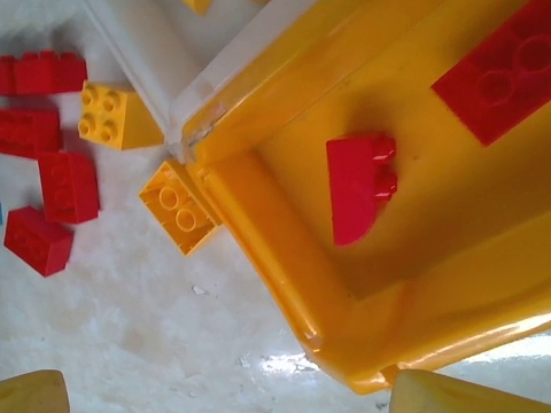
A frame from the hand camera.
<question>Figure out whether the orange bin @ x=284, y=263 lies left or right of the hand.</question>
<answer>Right.</answer>
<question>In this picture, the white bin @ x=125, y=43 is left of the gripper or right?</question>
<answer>Left.</answer>
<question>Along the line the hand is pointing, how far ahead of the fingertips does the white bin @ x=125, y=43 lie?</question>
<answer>About 17.1 centimeters.</answer>
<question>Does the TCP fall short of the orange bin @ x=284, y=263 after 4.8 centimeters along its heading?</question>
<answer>Yes.</answer>
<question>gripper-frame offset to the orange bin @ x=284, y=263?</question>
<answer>2.7 centimeters to the right, 3.7 centimeters down and 11.3 centimeters forward.</answer>
